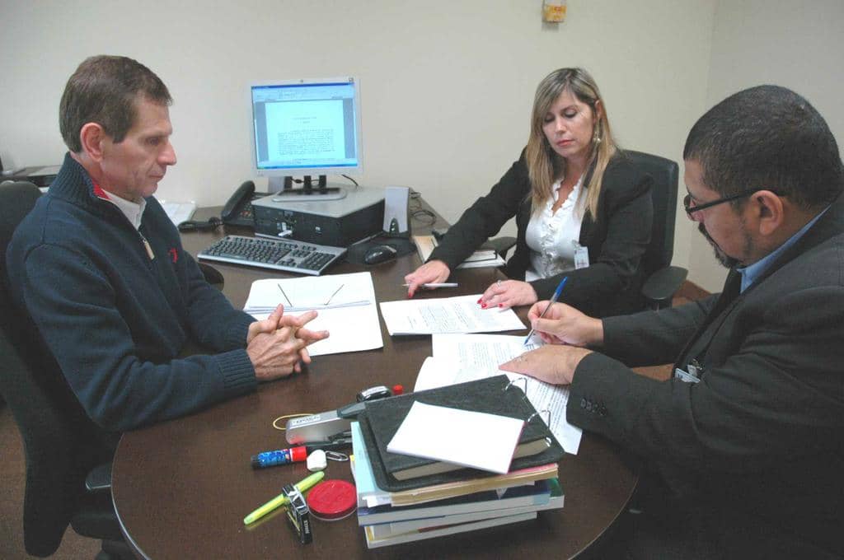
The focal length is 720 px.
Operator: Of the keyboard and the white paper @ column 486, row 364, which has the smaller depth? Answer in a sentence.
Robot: Between the keyboard and the white paper @ column 486, row 364, the lens is nearest to the white paper.
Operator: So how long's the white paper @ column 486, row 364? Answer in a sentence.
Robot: Measured end to end, the white paper @ column 486, row 364 is approximately 0.30 meters.
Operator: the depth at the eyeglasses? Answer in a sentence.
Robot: Along the camera's viewing axis, the eyeglasses is 1.07 meters out.
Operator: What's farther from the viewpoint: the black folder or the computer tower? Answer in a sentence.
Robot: In terms of distance to the camera, between the black folder and the computer tower the larger belongs to the computer tower.
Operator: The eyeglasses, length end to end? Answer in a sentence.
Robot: The span of the eyeglasses along its longest direction is 0.15 meters.
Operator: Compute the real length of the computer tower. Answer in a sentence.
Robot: Taking its longest dimension, the computer tower measures about 0.34 meters.
